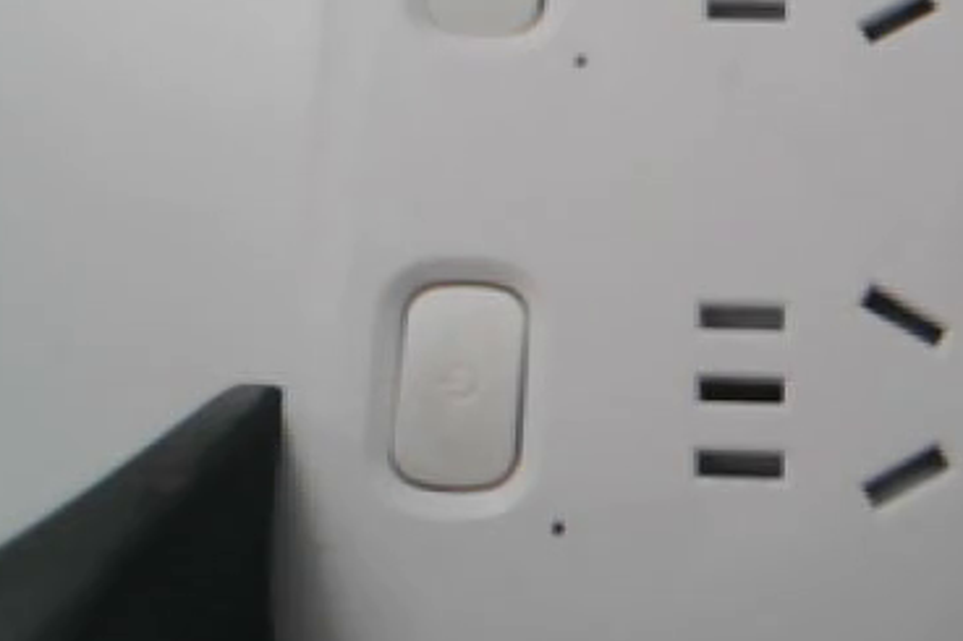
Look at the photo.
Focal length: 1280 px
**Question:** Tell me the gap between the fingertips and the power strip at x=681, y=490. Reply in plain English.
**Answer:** The power strip at x=681, y=490 is located 2.0 cm from the end effector's fingertips.

